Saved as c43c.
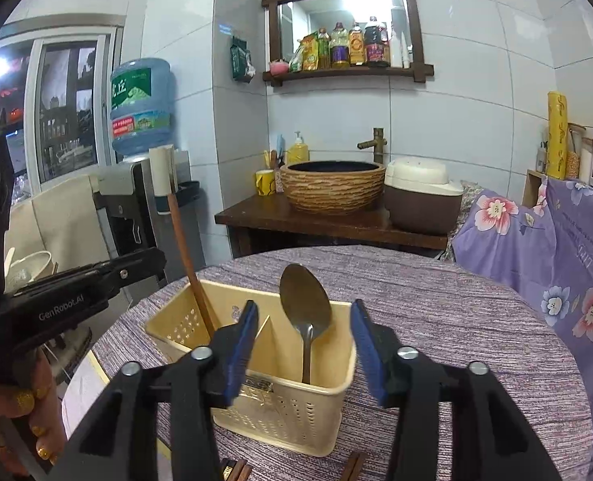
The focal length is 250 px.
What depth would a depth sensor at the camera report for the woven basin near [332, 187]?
Approx. 72.2 cm.
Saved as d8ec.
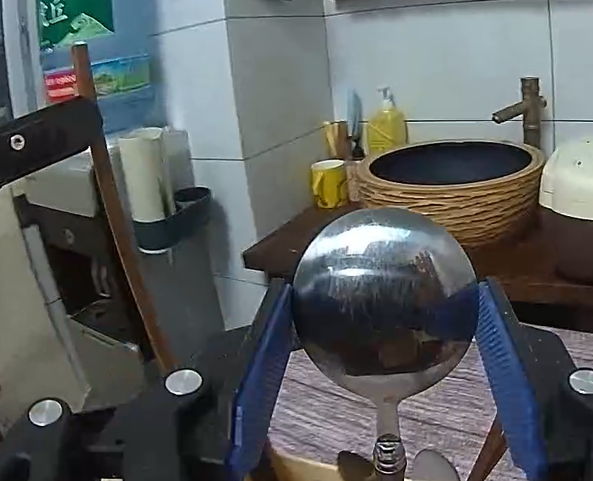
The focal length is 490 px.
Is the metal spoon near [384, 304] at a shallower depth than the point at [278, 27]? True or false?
True.
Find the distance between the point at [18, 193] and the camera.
Approx. 104.7 cm.
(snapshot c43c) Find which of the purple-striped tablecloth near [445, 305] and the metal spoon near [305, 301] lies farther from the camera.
The purple-striped tablecloth.
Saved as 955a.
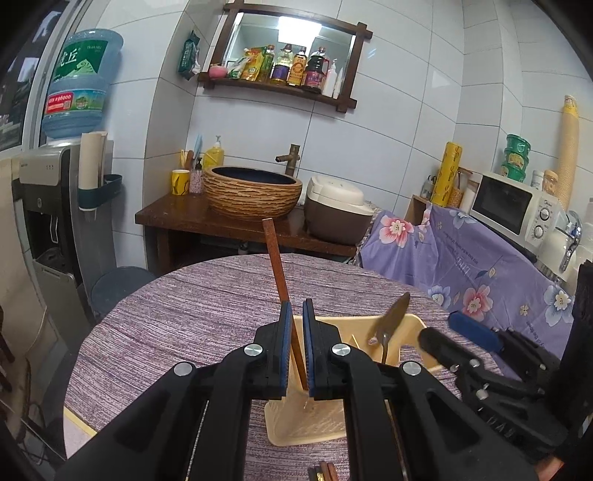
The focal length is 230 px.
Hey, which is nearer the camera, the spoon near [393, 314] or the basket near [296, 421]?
The basket.
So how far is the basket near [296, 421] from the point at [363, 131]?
Approx. 120.2 cm.
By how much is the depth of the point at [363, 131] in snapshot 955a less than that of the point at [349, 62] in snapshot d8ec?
19.6 cm.
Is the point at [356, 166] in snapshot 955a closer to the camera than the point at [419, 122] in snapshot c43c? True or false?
False.
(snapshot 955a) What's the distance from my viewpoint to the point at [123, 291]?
Approx. 63.0 cm.
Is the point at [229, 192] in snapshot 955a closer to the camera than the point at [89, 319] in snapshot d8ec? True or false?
True.
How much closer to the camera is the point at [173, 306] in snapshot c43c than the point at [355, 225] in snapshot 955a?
54.7 cm.
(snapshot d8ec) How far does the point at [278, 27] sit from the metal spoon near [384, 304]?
Approx. 106.9 cm.
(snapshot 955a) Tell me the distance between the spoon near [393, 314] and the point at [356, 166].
Approx. 107.5 cm.
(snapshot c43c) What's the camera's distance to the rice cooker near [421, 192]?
Approx. 56.0 cm.
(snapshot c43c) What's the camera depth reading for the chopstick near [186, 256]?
Approx. 18.9 cm.
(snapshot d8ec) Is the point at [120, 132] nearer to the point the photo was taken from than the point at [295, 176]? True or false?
True.
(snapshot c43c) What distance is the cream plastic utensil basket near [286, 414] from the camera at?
Approx. 13.4 cm.
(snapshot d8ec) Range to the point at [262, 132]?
Approx. 105.1 cm.
